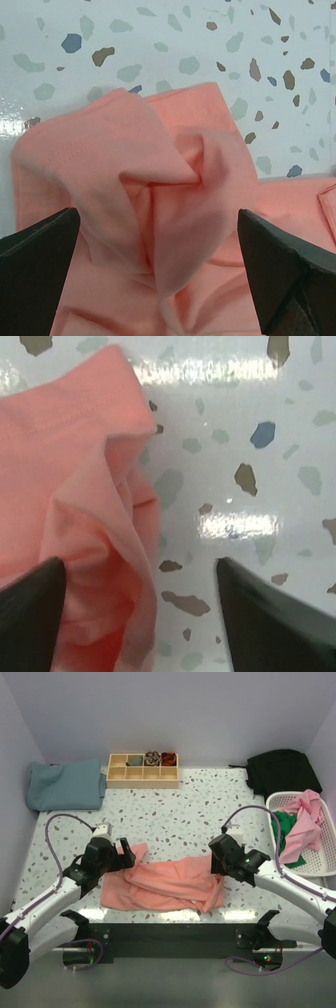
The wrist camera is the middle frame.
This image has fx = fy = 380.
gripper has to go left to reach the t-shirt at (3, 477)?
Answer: yes
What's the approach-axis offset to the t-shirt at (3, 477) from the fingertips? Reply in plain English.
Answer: Counting only the direction the gripper points, the t-shirt at (3, 477) is ahead of the jaw tips by 5.0 cm.
